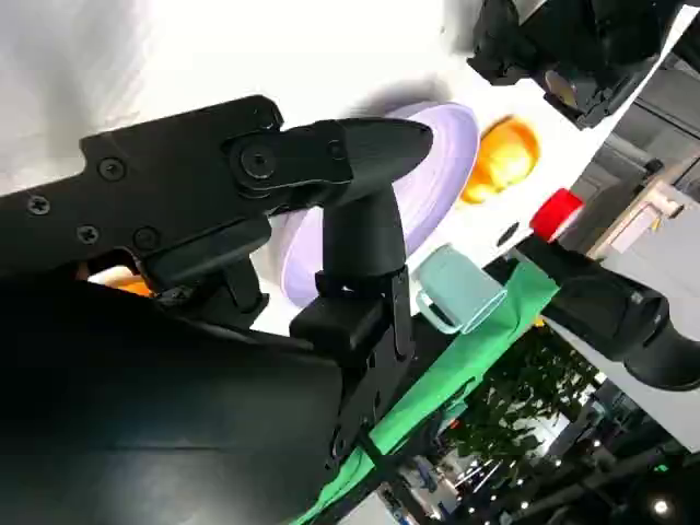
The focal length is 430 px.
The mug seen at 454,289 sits 53 cm from the camera.
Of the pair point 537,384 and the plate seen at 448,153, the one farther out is point 537,384.
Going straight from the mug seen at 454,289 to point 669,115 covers 246 cm.
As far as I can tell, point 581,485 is 442 cm from the camera.
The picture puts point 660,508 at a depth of 407 cm.
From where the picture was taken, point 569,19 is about 24 cm away.
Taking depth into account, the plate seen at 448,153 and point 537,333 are 429 cm apart.
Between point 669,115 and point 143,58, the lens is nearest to point 143,58.
